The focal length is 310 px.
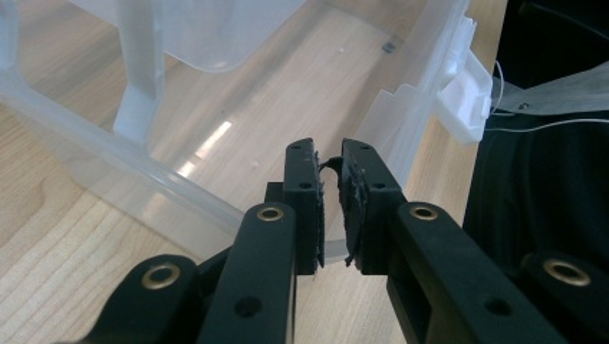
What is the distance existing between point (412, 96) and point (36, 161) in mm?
226

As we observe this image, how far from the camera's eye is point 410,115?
0.476 feet

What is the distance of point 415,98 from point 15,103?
159 millimetres

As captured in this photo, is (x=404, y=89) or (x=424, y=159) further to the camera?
(x=424, y=159)

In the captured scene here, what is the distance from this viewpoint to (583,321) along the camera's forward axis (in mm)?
48

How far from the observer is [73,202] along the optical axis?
18.5 centimetres

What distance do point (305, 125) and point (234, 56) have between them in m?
0.091

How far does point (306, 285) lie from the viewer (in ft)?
0.622

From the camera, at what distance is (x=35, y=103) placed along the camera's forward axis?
0.336 ft

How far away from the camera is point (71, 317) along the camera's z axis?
157 millimetres

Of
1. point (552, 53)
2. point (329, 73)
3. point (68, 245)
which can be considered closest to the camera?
point (68, 245)

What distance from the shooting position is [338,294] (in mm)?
191

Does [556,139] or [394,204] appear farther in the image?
[556,139]

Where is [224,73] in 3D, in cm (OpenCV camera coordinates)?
(-6.6, -8.2, 26.2)

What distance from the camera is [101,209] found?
187 mm

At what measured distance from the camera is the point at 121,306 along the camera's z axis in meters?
0.052

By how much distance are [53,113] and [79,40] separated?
0.652ft

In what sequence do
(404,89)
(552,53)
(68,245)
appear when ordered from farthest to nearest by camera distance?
(552,53) > (68,245) > (404,89)

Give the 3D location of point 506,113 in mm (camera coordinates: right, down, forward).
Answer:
(241, -68, 367)

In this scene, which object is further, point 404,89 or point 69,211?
point 69,211

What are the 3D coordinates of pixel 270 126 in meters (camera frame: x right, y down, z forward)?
(-0.025, -0.035, 0.244)

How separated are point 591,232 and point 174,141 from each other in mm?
294
